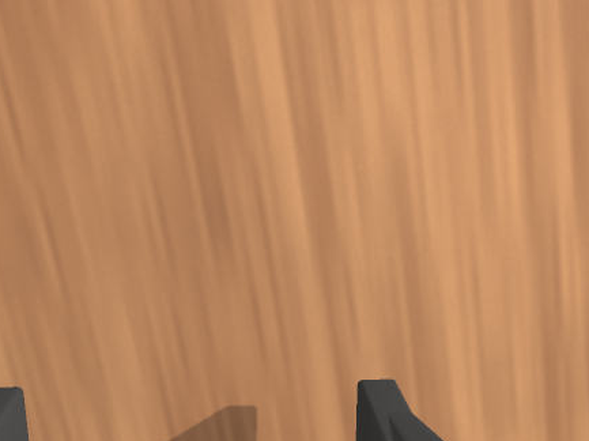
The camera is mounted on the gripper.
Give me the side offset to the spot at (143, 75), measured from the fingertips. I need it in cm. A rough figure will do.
1 left
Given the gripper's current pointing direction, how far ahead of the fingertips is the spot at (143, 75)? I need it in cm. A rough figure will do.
2
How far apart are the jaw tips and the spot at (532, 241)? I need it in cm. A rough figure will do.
8
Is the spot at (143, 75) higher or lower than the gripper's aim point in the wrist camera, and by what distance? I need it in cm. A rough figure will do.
7 up
